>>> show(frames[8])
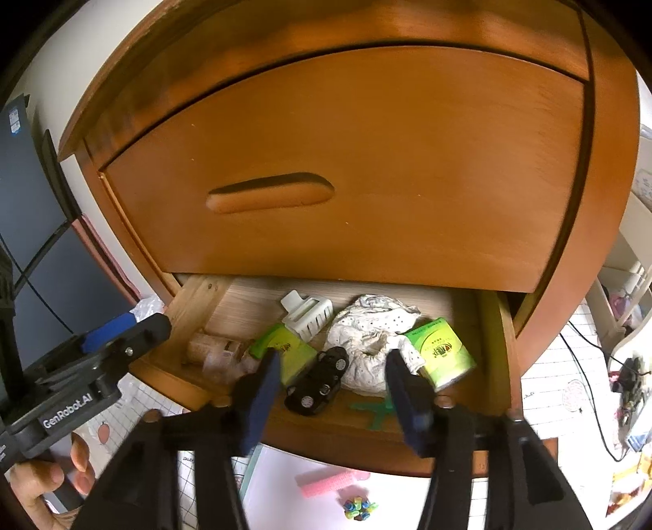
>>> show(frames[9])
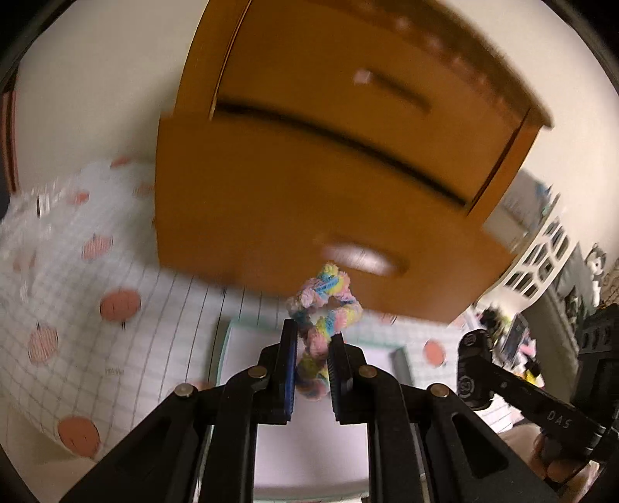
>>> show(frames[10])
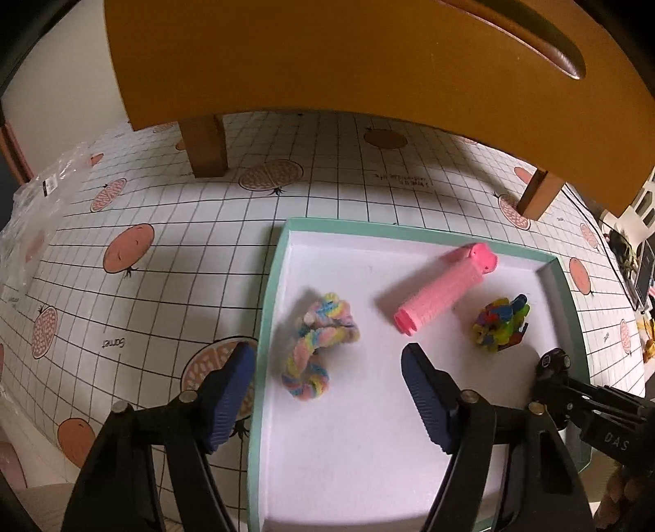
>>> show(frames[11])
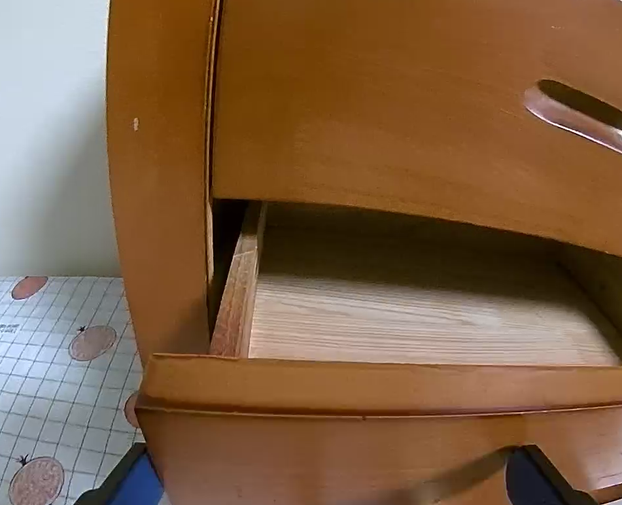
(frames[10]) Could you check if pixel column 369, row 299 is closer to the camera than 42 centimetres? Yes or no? Yes
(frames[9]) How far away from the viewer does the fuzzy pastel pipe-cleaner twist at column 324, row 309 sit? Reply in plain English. Roughly 12.1 centimetres.
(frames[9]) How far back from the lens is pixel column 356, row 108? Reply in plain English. Its depth is about 21.8 centimetres.
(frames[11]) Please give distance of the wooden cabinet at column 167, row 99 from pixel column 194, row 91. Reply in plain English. Best guess: 1.2 centimetres.
